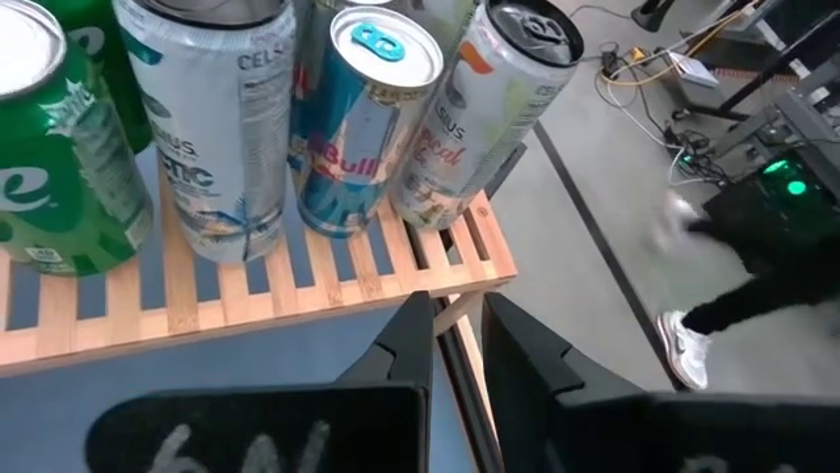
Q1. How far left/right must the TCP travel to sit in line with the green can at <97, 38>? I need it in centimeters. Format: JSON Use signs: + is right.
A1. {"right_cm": -15.9}

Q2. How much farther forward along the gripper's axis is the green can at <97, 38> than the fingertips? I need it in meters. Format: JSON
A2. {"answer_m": 0.112}

